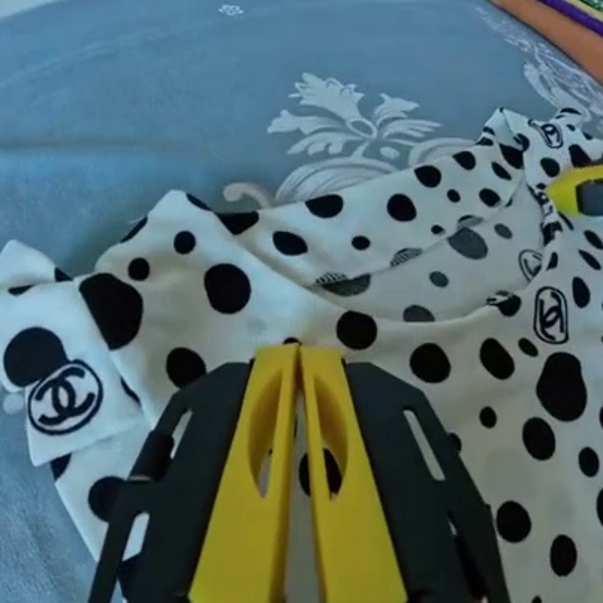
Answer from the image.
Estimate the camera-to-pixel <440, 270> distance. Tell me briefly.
The camera is separated from pixel <440, 270> by 26.4 centimetres.
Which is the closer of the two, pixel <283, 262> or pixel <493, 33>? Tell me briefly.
For pixel <283, 262> versus pixel <493, 33>, closer to the camera is pixel <283, 262>.
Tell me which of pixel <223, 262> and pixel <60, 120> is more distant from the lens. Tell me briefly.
Between pixel <223, 262> and pixel <60, 120>, the greater distance from the camera belongs to pixel <60, 120>.
